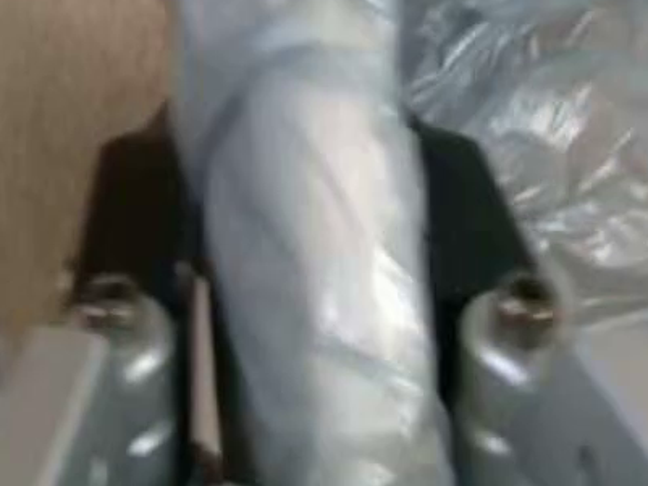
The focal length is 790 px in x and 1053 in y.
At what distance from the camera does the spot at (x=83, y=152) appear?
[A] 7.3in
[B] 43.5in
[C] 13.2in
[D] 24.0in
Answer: [C]
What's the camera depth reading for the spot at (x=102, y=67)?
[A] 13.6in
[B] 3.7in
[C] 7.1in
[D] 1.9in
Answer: [A]
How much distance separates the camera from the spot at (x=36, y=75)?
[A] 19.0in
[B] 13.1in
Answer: [B]
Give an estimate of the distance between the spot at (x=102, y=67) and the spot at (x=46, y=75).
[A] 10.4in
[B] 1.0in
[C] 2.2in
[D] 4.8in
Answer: [B]
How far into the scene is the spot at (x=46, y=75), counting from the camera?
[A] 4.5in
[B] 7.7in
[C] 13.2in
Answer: [C]
